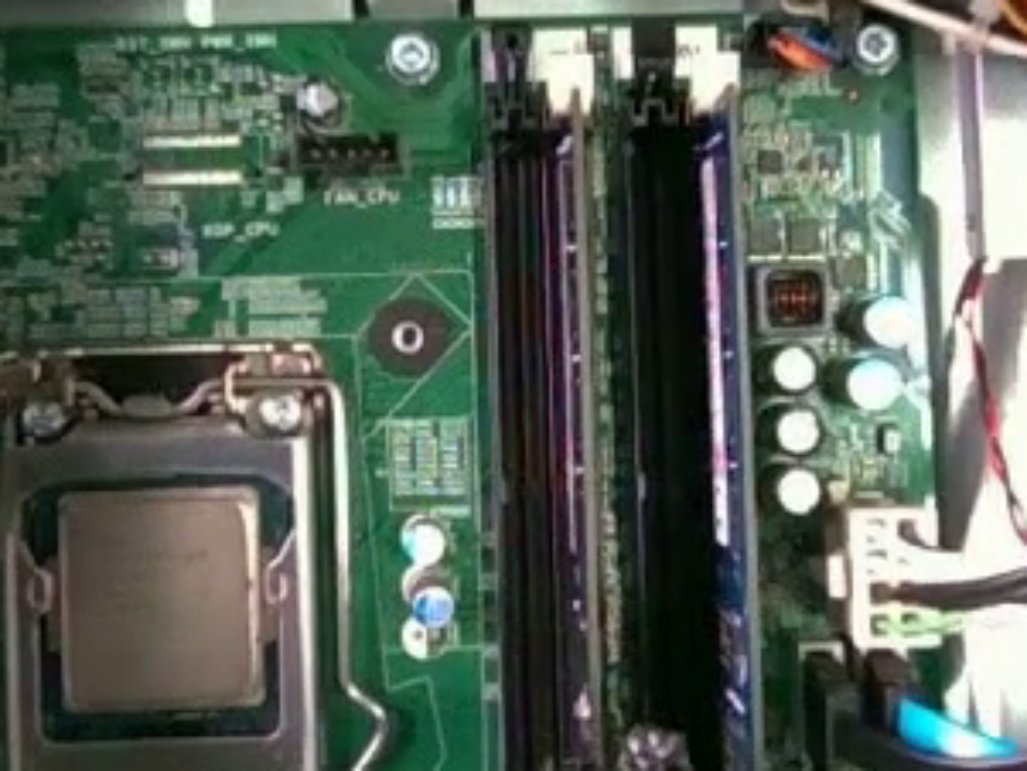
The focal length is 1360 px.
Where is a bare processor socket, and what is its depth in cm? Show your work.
Pixel: (158, 598)
Edges: (156, 488), (165, 709)
Span in the image = sqrt((165 - 156)^2 + (709 - 488)^2) = 221 px
Physical span: about 3.3 cm
Depth = focal length * physical span / span in the image = 1360 * 3.3 / 221 = 20.3 cm
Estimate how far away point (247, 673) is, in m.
0.200
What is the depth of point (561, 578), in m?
0.204
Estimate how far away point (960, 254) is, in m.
0.220
